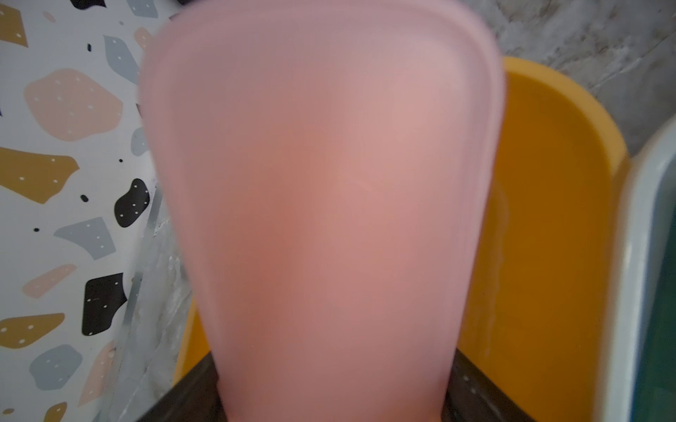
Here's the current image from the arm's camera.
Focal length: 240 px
From where the picture was taken, the spot at (75, 248) is about 0.220 m away.
The photo places the spot at (470, 397) at a depth of 0.068 m.
The range from the camera to the spot at (579, 16) is 0.142 m.
The distance from the camera to the spot at (586, 130) comes out to 0.079 m.
The depth of the spot at (233, 404) is 0.079 m.
Taking depth into account, the spot at (579, 16) and the spot at (470, 397) are 0.207 m apart.
